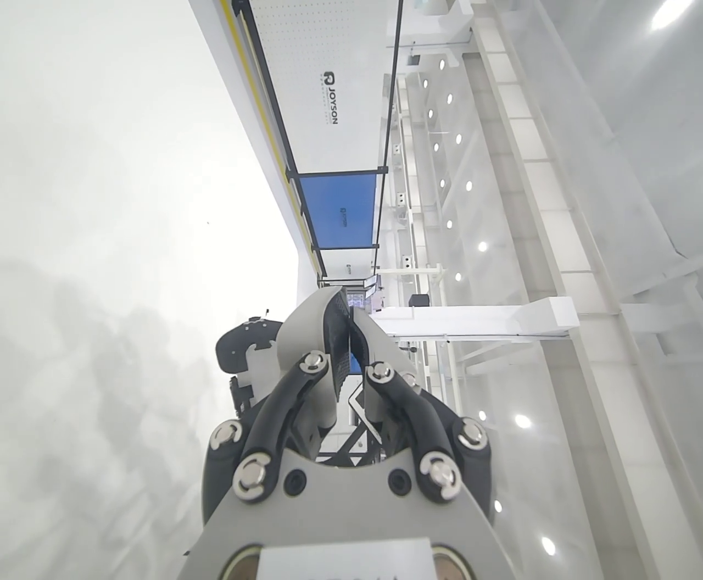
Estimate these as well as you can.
Prompt: Work out whether the spot at pixel (95, 100) or the spot at pixel (180, 451) is the more distant one. Reply in plain English.
Response: Of the spot at pixel (95, 100) and the spot at pixel (180, 451), the one with the larger depth is the spot at pixel (180, 451).

Prompt: What distance is the spot at pixel (343, 115) from the camera at? Measure in metres. Reply in plain English.
Response: The depth of the spot at pixel (343, 115) is 2.13 m.

Prompt: Is the distance from the camera to the spot at pixel (567, 291) smaller than the distance from the camera to the spot at pixel (106, 161)? Reply YES or NO.
Response: NO

Prompt: Tell me the distance from the viewpoint to the spot at pixel (543, 406). Measure in metres. Reply in plain English.
Response: The z-distance from the camera to the spot at pixel (543, 406) is 3.42 m.

Prompt: What distance is the spot at pixel (532, 355) from the camera at? Measure in metres. Reply in plain English.
Response: The spot at pixel (532, 355) lies at roughly 3.73 m from the camera.

